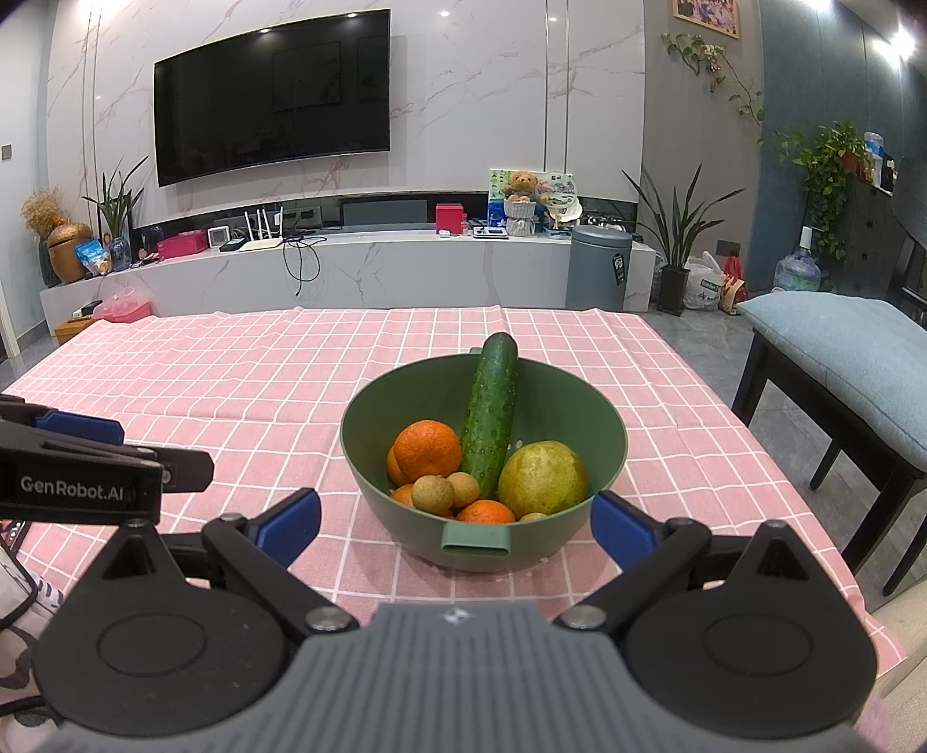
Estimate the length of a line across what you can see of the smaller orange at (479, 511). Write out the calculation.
Real size ≈ 3.3 cm
Endpoints: (460, 511), (511, 511)
Size in pixels = 511 - 460 = 51 px
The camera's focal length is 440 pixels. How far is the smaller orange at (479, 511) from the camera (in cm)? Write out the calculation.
Depth = focal length · real size / size in pixels = 440 · 3.3 / 51 = 28.5 cm
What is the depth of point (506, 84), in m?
1.60
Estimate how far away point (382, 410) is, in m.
0.34
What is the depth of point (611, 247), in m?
1.53
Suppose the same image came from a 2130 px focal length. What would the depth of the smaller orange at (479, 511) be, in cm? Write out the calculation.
Depth = focal length · real size / size in pixels = 2130 · 3.3 / 51 = 137.8 cm
